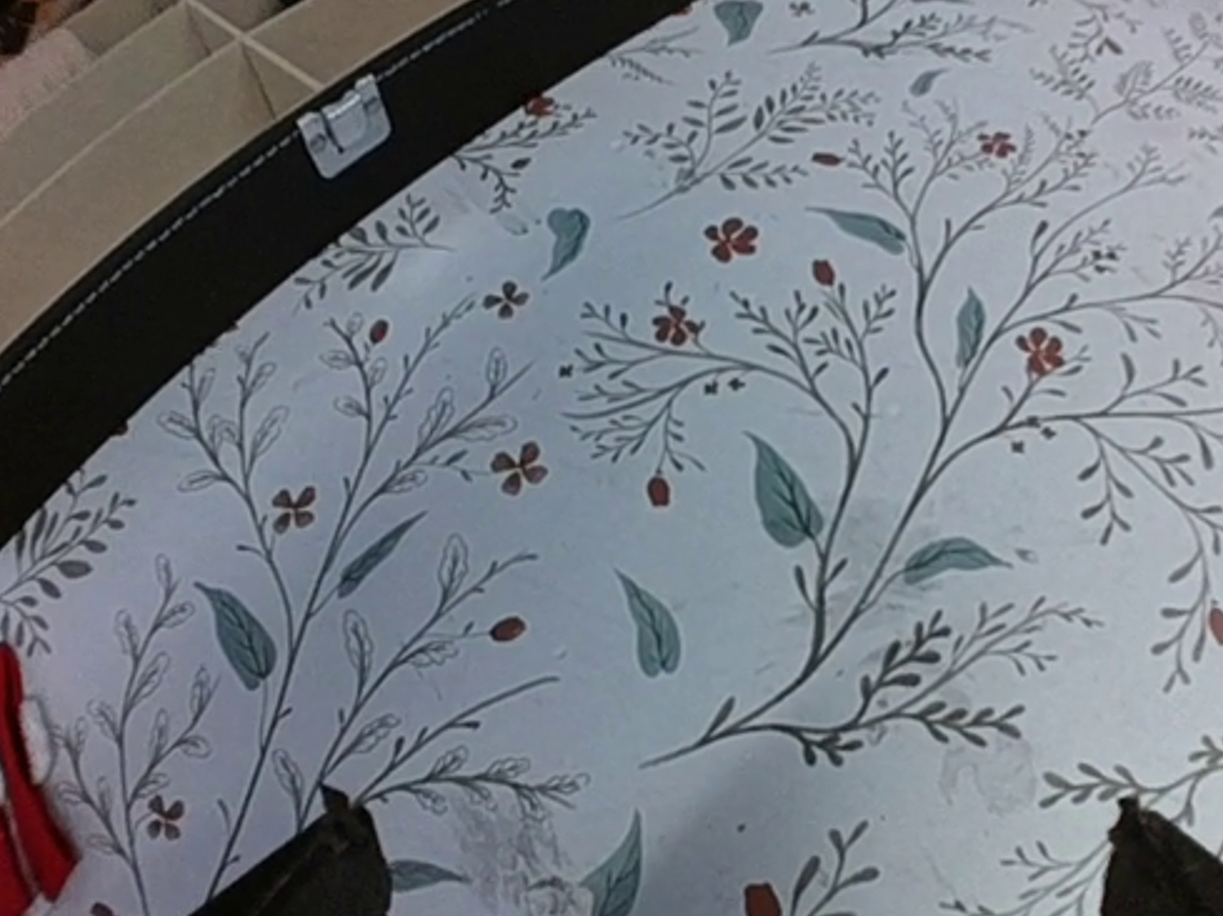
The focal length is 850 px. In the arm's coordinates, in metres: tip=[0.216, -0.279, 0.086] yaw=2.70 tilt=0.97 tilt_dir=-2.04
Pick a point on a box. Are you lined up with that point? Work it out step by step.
Box: at (323, 128)
Going straight down, the gripper lands at: (726, 877)
Gap right in the image ≈ -0.117 m
Gap up in the image ≈ 0.182 m
Image right, in the arm's axes = (cos(yaw), sin(yaw)) = (cos(2.70), sin(2.70)) = (-0.904, 0.427)
Image up, in the arm's axes = (-sin(yaw), cos(yaw)) = (-0.427, -0.904)
Move = gap right · image right + gap up · image up = -0.117 · (-0.904, 0.427) + 0.182 · (-0.427, -0.904) = (0.028, -0.214) m
Target = tip + move = (0.216, -0.279) + (0.028, -0.214) = (0.244, -0.493) m
Length of the move = √(0.028² + (-0.214)²) = 0.216 m
Lined up (within 0.02 m)? 0.216 ≥ 0.02, so no
